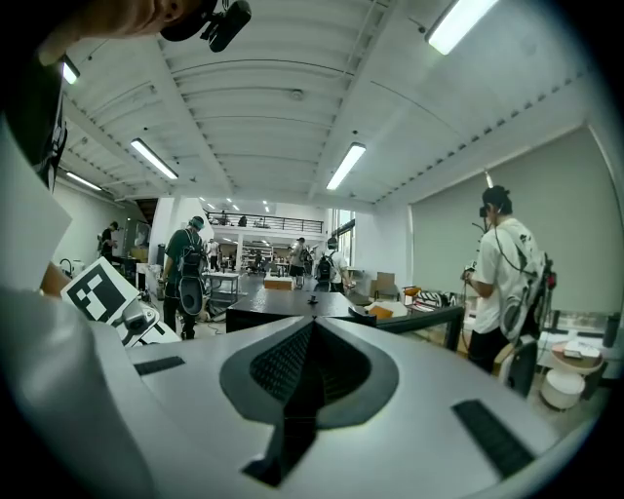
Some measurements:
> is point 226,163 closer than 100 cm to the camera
no
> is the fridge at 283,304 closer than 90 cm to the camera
yes
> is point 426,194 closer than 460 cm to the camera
yes
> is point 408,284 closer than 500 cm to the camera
yes
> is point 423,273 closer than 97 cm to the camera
no
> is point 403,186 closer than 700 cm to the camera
yes
